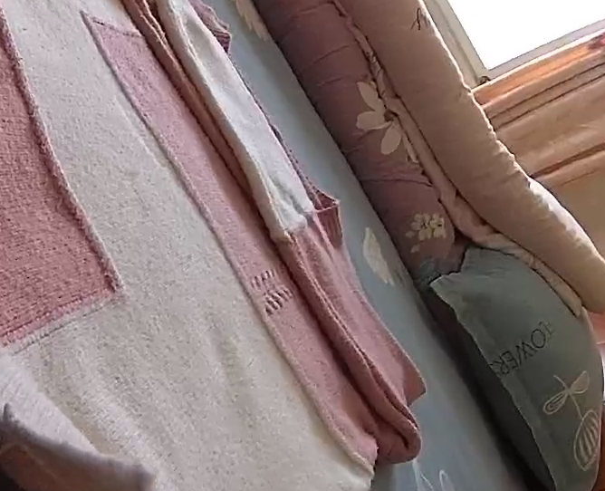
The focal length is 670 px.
I'd like to know which is nearer the camera: pixel <436, 182> or pixel <569, 139>. Answer in a sentence.

I'd say pixel <436, 182>.

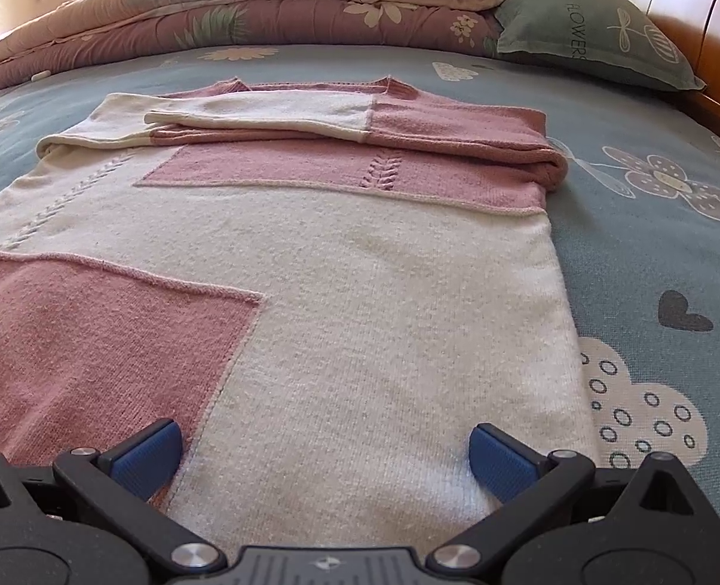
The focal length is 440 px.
I'd like to know which is nearer the camera: pixel <214, 524> or pixel <216, 221>. Answer in a sentence.

I'd say pixel <214, 524>.

